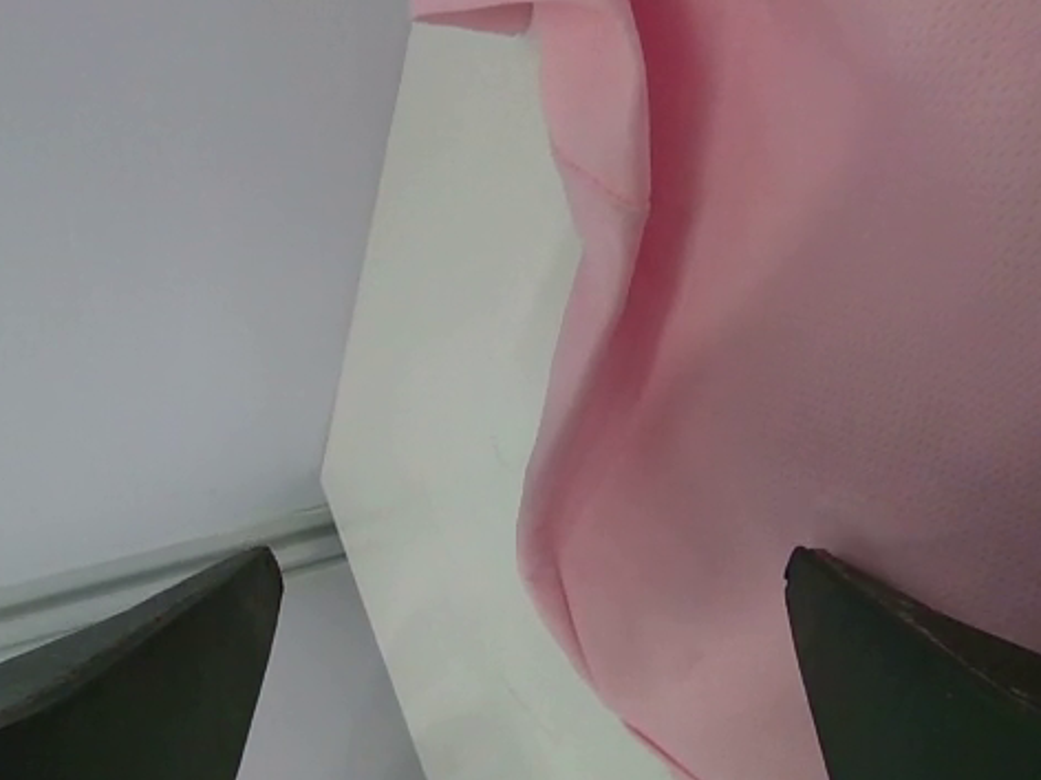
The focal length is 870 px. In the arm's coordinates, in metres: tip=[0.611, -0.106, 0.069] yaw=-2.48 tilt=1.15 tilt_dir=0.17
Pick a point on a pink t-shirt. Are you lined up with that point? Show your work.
Pink t-shirt: pixel (903, 179)
Going straight down, the gripper lands at: (708, 519)
Gap right in the picture ≈ 0.028 m
Gap up in the picture ≈ 0.065 m
Picture right, in the arm's axes = (cos(yaw), sin(yaw)) = (cos(-2.48), sin(-2.48)) = (-0.789, -0.614)
Picture up, in the arm's axes = (-sin(yaw), cos(yaw)) = (0.614, -0.789)
Move = gap right × picture right + gap up × picture up = 0.028 × (-0.789, -0.614) + 0.065 × (0.614, -0.789) = (0.018, -0.068) m
Target = tip + move = (0.611, -0.106) + (0.018, -0.068) = (0.629, -0.174) m
Length of the move = √(0.018² + (-0.068)²) = 0.070 m
Lined up (within 0.02 m)? 0.070 ≥ 0.02, so no
